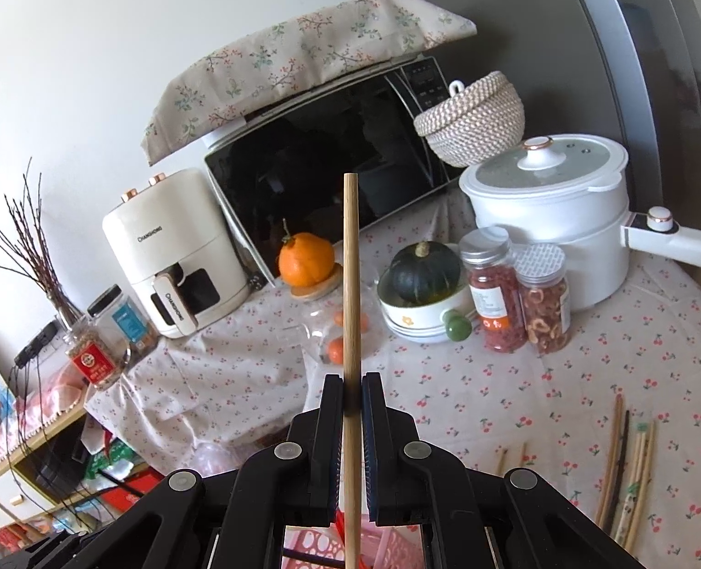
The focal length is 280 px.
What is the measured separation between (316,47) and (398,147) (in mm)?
234

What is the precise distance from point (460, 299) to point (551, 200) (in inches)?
6.55

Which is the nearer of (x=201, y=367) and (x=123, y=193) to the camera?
(x=201, y=367)

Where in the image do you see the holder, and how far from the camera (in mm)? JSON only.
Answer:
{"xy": [325, 551], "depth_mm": 215}

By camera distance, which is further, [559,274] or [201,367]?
[201,367]

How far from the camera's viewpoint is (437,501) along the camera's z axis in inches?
2.33

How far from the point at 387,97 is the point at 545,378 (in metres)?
0.503

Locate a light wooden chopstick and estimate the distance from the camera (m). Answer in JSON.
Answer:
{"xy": [352, 276], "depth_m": 0.143}

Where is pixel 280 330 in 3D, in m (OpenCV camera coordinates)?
(-0.139, 0.091, 0.661)

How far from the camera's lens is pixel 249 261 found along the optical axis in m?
0.672

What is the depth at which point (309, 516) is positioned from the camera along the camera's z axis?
62mm

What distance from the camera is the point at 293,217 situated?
22.00 inches

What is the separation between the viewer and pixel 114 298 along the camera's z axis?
0.584 meters

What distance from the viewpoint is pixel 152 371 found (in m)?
0.594

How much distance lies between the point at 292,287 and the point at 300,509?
0.448 m

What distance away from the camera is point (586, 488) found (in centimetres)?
20.6

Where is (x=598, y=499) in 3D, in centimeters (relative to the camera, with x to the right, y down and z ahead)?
(21.6, 18.6, 19.1)

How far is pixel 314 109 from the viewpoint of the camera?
1.649 feet

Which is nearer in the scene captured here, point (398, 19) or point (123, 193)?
point (398, 19)
